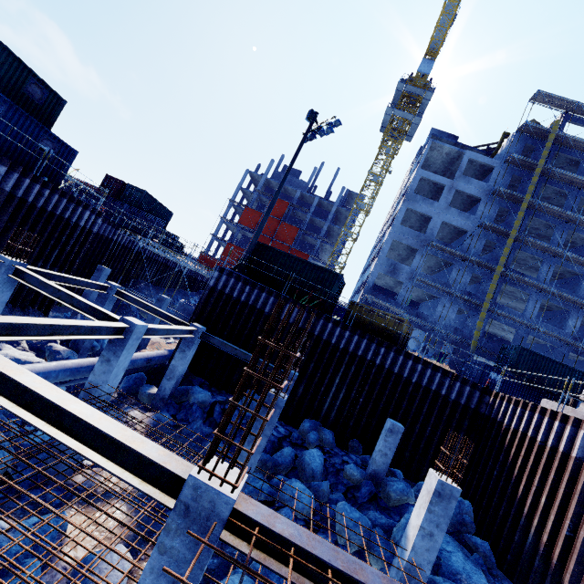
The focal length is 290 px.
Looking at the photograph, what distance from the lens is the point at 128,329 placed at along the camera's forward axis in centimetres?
886

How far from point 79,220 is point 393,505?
20.9 metres

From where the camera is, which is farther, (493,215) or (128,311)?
(493,215)

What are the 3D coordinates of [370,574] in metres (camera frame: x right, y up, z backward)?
(0.89, -3.19, -3.30)

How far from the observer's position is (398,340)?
16.1 metres

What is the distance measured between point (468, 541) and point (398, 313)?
71.5 feet

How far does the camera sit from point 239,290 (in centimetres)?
1647

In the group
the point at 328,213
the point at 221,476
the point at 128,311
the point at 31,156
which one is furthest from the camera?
the point at 328,213

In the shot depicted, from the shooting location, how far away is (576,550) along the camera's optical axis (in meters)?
8.18

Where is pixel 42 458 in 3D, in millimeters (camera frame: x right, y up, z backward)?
(-7452, -4972, -8719)

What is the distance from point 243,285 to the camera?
16.5 m

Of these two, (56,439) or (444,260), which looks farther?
(444,260)

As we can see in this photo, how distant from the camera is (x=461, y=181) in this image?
1271 inches

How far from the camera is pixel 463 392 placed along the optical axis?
48.2ft

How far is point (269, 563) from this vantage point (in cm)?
328

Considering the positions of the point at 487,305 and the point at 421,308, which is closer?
the point at 487,305

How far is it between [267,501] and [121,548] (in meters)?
5.25

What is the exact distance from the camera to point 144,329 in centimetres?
936

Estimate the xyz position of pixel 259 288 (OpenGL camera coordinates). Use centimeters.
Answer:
(-182, 18, -1638)

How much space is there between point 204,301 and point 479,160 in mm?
33879

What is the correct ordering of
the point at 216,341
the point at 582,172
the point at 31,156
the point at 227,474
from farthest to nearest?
the point at 582,172
the point at 31,156
the point at 216,341
the point at 227,474

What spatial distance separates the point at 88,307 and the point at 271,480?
29.3 ft

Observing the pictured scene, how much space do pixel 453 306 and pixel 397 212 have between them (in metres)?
12.4
